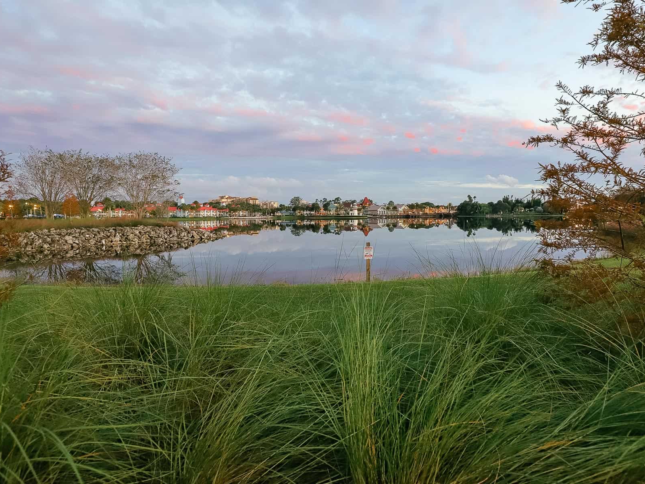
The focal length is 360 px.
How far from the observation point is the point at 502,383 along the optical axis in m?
1.89

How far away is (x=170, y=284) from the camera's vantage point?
4.97 m

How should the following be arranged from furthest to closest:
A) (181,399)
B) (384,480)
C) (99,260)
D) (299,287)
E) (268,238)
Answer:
(268,238) > (99,260) > (299,287) > (181,399) > (384,480)

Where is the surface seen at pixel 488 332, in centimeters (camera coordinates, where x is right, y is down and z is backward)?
(119, 65, -251)

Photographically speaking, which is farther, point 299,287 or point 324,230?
point 324,230

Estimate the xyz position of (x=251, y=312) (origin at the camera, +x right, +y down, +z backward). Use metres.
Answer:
(-0.70, 0.70, -3.56)

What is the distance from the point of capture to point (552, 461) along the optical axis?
144cm

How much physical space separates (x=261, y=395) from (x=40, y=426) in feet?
3.05

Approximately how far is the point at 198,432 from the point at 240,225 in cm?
6728

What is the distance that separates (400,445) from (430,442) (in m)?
0.17

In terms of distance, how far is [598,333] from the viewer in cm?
264

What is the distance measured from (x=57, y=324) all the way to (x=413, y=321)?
9.86ft

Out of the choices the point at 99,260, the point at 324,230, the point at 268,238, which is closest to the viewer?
the point at 99,260

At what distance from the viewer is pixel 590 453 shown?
1460 mm

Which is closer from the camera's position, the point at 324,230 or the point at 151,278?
the point at 151,278

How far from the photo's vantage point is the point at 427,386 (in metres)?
1.87

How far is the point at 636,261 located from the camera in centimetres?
264

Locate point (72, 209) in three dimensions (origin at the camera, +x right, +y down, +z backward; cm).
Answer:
(-2524, -331, -3669)

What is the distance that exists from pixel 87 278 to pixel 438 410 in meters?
9.38

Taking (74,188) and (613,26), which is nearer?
(613,26)

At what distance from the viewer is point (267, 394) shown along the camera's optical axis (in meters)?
2.02

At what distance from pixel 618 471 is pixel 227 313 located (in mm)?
2635

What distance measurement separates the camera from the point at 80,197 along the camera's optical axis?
120 ft
